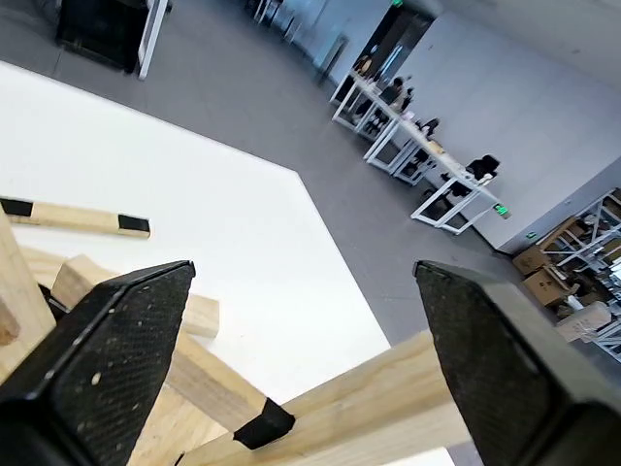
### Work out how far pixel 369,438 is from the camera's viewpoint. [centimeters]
11.7 cm

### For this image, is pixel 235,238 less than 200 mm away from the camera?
no

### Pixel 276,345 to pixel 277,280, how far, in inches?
4.0 in

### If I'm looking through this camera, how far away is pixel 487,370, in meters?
0.064 m

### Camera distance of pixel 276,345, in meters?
0.348 m

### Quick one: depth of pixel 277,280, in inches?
16.7 in

